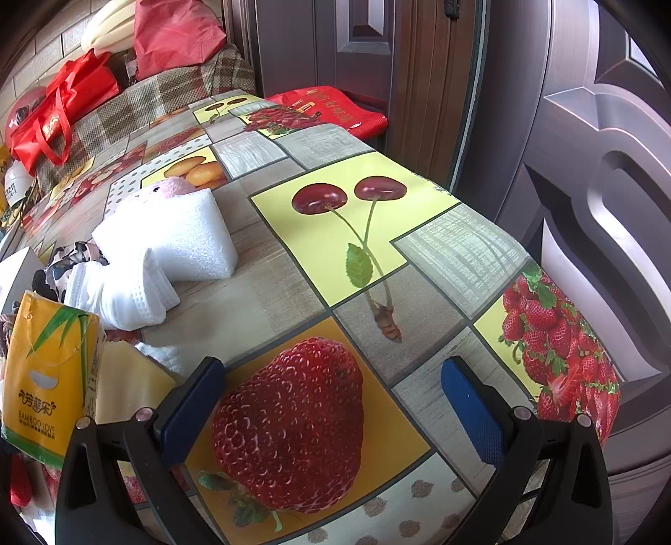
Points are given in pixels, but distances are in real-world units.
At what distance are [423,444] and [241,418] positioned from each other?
7.9cm

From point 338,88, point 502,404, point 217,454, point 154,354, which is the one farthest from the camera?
point 338,88

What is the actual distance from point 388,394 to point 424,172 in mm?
331

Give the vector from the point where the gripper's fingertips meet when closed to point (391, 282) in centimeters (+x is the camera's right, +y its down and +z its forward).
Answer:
(3.0, -3.8, 0.7)

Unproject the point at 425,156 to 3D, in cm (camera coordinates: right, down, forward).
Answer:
(13.1, -18.1, 31.7)

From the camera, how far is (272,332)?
12.1cm

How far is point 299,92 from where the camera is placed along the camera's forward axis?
0.59 meters

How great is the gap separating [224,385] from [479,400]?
0.347 ft

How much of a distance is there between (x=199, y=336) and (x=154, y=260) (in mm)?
47

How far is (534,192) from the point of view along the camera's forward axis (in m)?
0.29

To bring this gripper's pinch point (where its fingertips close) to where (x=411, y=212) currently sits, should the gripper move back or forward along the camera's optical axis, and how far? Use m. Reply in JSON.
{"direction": "forward", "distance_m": 0.035}

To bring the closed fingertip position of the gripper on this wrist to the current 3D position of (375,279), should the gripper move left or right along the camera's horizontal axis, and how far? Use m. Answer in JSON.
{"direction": "right", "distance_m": 0.022}

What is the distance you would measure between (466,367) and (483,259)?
75 millimetres

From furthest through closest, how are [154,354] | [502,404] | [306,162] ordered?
[306,162] > [154,354] > [502,404]

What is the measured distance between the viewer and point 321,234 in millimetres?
158

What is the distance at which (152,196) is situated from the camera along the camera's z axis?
131mm

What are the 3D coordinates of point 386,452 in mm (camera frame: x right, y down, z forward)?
(22, 69, 89)

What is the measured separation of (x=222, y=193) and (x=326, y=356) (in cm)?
16.1

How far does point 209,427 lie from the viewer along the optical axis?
0.309ft

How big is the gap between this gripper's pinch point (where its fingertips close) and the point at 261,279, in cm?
5.7

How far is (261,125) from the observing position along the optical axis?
278mm

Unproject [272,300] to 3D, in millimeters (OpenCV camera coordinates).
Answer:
(-31, 9, 132)

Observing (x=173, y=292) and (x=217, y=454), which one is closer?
(x=217, y=454)

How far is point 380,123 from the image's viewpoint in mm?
488

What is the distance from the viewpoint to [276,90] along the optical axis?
58.5 centimetres

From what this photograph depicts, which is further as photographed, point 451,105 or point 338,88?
point 338,88

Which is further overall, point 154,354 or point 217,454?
point 154,354
